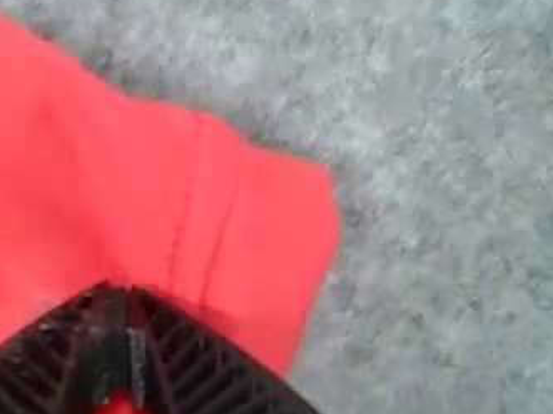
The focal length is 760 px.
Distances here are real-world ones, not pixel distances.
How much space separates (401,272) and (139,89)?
61mm

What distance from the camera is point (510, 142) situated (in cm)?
15.1

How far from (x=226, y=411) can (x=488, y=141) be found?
78 mm

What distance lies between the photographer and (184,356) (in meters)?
0.112

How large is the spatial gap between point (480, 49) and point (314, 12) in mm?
33

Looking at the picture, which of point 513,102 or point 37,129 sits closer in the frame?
point 37,129

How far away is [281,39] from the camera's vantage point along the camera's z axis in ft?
0.438

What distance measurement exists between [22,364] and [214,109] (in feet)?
0.178

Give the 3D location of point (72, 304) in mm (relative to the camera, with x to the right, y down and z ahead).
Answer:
(-33, 16, 119)

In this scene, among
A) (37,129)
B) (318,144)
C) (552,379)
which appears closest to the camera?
(37,129)

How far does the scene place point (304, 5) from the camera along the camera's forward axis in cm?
13.4

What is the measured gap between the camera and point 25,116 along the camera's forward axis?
0.116 m

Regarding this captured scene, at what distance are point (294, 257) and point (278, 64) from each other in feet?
0.112

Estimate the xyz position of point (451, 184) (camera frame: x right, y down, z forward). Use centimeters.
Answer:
(3.3, -0.4, 14.9)

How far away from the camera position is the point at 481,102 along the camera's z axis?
0.148 meters

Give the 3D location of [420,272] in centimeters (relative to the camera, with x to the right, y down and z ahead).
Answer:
(2.7, 1.3, 15.0)

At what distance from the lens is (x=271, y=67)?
5.27 inches

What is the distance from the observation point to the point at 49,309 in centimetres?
12.5

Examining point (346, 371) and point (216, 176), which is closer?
point (216, 176)

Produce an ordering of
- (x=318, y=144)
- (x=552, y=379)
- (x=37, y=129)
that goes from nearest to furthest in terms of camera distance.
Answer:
(x=37, y=129)
(x=318, y=144)
(x=552, y=379)

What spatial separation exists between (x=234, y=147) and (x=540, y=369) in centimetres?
8.0

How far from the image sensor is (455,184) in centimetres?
14.9
